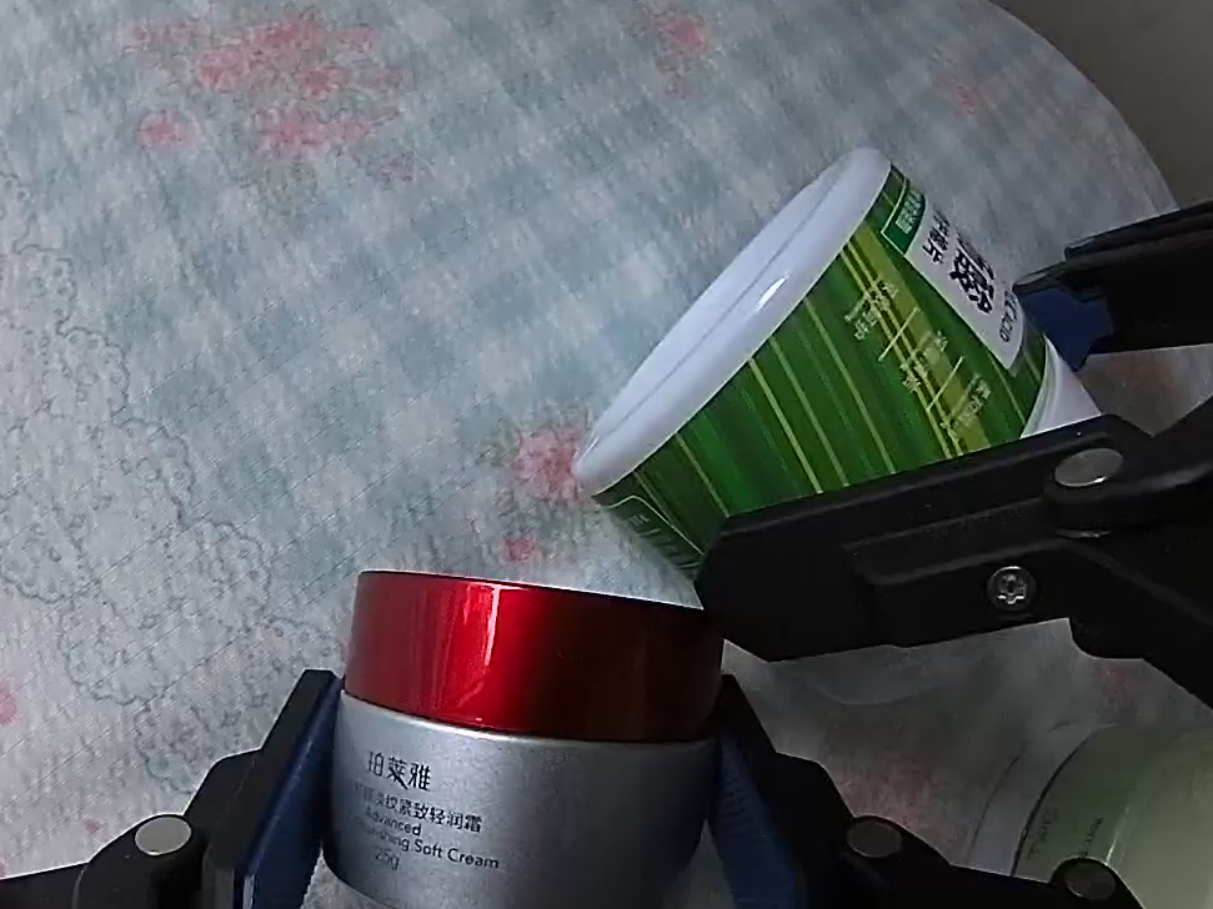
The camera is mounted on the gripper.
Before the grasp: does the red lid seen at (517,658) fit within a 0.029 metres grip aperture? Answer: Yep.
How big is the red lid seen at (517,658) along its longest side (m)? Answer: Around 0.047 metres.
